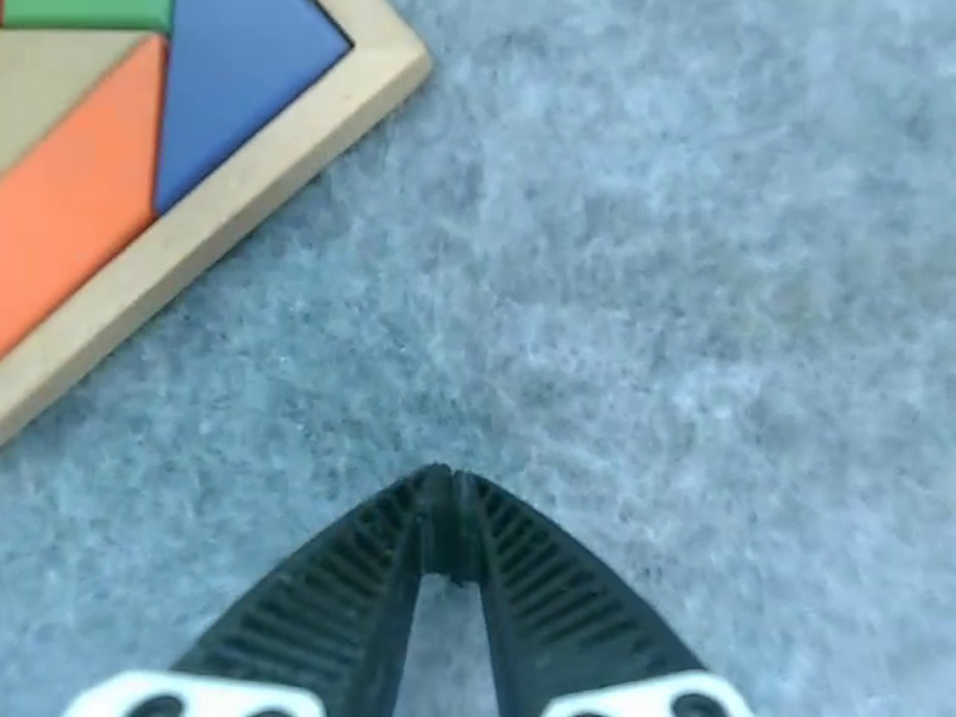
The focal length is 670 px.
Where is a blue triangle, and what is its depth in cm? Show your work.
Location: (244, 56)
Opposite edges: (172, 33), (257, 130)
Apparent size = sqrt((257 - 172)^2 + (130 - 33)^2) = 129 px
True size: about 2.5 cm
Depth = focal length * true size / apparent size = 670 * 2.5 / 129 = 13.0 cm
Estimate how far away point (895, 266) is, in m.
0.120
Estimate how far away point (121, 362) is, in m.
0.136
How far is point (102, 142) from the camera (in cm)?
12.9
